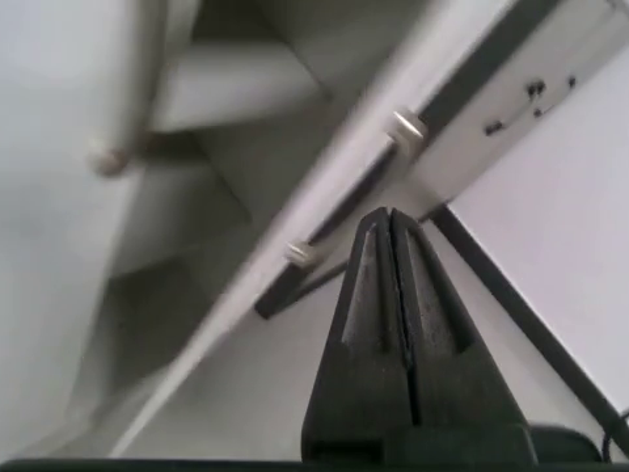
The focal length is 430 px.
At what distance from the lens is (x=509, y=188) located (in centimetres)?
105.0

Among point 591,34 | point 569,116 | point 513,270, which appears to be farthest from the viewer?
point 513,270

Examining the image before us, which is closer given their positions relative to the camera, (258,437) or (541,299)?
(258,437)

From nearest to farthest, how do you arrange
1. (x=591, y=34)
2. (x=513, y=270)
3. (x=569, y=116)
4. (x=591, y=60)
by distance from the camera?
(x=591, y=34), (x=591, y=60), (x=569, y=116), (x=513, y=270)

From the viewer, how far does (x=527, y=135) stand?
984 mm

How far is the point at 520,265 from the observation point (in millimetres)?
1090

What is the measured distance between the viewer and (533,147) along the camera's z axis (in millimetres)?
982

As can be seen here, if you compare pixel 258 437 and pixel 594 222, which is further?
pixel 594 222

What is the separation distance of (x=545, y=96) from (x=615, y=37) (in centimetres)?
14.5

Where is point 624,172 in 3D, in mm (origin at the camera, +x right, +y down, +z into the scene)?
(680, -140, 878)

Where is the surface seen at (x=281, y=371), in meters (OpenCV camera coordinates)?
(-0.064, 0.265, 0.842)

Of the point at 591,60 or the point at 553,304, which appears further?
the point at 553,304

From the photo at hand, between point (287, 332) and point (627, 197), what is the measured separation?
0.802 metres

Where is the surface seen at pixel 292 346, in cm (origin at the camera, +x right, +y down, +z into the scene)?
(-4.3, 22.8, 88.7)

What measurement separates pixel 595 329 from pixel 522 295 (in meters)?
0.192

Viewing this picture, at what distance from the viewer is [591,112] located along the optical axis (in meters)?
0.884

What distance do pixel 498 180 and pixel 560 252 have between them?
0.236 metres

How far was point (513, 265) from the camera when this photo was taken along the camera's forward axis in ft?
3.621

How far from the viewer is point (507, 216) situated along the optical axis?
1.074 metres

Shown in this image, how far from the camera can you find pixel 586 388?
41.81 inches

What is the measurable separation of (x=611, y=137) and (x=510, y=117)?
0.354 meters

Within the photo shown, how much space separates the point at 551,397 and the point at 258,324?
778 millimetres

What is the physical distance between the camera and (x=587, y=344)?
40.66 inches
